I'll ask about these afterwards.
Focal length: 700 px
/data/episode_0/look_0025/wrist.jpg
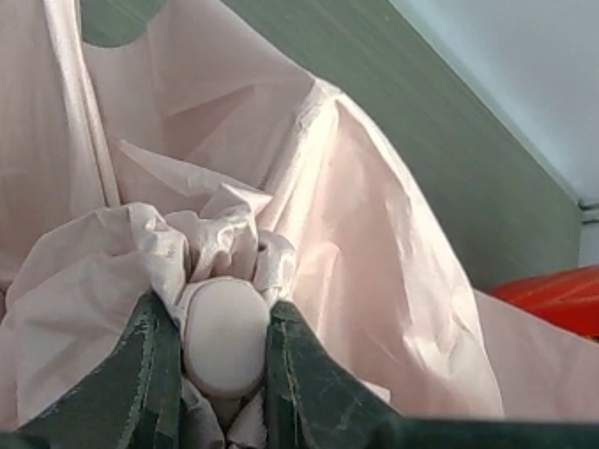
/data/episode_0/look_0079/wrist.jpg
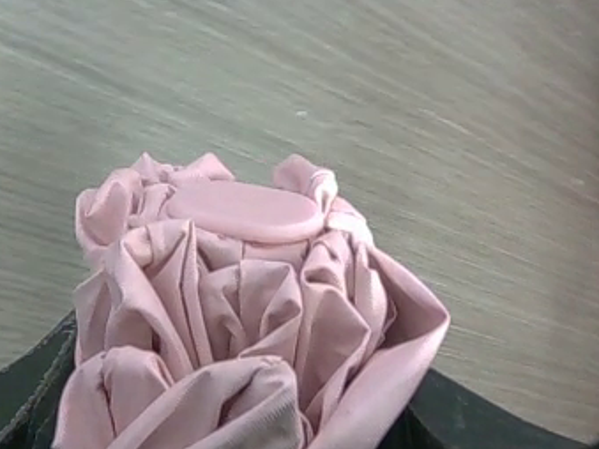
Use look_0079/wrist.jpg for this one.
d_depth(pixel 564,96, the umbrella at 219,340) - 33.1 centimeters.
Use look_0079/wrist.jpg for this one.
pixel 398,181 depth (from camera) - 36.0 centimeters.
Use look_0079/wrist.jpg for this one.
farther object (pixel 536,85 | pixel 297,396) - Pixel 536,85.
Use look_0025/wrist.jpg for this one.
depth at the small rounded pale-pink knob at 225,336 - 12.4 centimeters.
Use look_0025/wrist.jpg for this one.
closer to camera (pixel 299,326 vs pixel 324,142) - Pixel 299,326.
